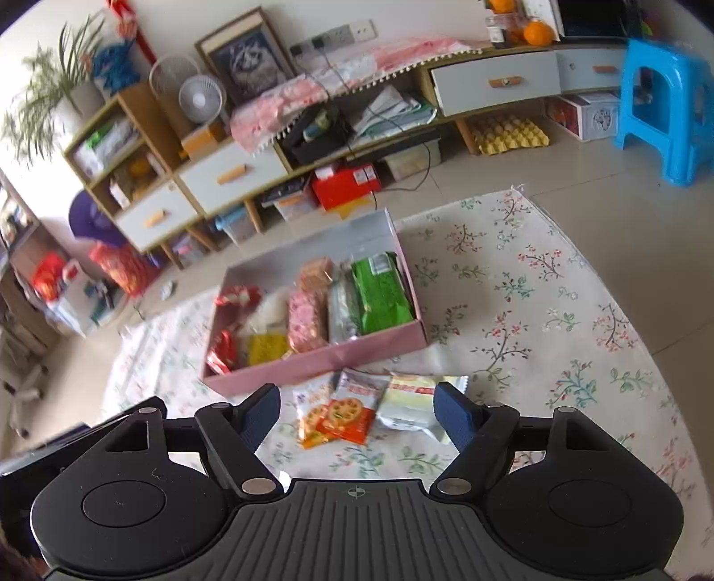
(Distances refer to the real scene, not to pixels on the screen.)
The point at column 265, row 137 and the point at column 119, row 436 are 105.4 cm apart.
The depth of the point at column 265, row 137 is 92.4 cm.
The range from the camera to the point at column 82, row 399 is 111.8 cm.
